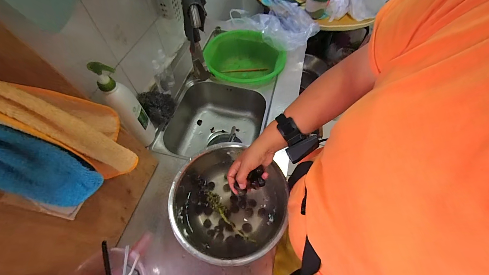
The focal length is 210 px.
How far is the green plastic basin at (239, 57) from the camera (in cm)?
93.9
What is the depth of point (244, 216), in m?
0.480
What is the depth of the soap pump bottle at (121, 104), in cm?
56.2
